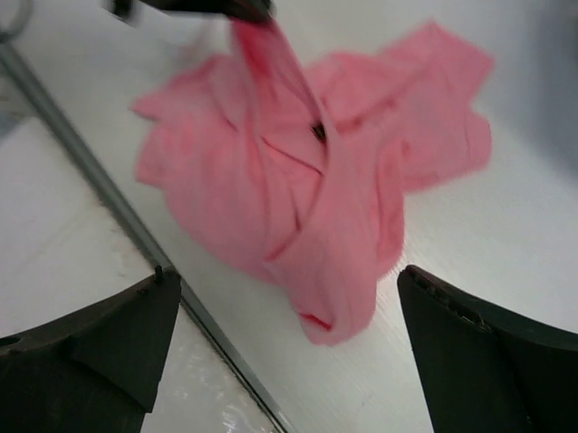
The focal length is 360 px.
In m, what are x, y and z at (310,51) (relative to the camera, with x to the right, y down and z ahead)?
(0.022, -0.169, 0.369)

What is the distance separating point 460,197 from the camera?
1.091 feet

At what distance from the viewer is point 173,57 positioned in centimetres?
38.6

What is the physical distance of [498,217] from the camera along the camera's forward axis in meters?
0.326

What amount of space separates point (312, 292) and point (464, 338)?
21.4 centimetres

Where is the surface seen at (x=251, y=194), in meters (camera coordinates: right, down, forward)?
(-0.033, -0.019, 0.315)

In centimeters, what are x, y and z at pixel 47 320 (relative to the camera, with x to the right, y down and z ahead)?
(-24.5, 10.6, 36.3)

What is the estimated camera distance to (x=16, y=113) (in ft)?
1.294

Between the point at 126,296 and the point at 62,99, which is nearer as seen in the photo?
the point at 126,296

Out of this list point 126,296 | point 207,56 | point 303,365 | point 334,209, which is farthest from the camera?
point 207,56

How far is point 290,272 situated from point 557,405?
243 millimetres

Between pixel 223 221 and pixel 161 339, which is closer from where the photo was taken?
pixel 161 339

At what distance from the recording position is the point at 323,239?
30.0cm

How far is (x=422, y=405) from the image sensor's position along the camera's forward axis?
0.313m

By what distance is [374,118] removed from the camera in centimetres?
32.4

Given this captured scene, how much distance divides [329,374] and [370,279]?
0.320 ft

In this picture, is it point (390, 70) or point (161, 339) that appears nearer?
point (161, 339)

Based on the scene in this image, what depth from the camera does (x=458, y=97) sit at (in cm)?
34.4

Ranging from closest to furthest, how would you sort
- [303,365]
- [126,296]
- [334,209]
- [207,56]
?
[126,296], [334,209], [303,365], [207,56]

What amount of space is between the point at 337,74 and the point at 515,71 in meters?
0.175

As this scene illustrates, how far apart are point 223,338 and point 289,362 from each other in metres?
0.066

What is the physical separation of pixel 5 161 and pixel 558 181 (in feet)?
1.832

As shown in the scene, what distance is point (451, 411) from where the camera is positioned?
3.94 inches
